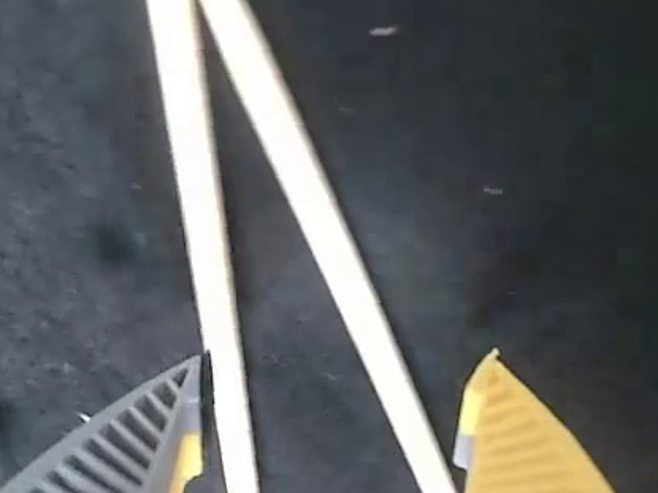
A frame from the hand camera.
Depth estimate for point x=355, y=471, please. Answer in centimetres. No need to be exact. 15 centimetres
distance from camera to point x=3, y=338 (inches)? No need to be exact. 5 inches
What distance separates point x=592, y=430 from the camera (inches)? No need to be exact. 6 inches
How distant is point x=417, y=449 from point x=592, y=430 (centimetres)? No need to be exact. 3 centimetres
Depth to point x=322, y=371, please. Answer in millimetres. 134 millimetres
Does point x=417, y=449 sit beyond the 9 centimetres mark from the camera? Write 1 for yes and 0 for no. 1
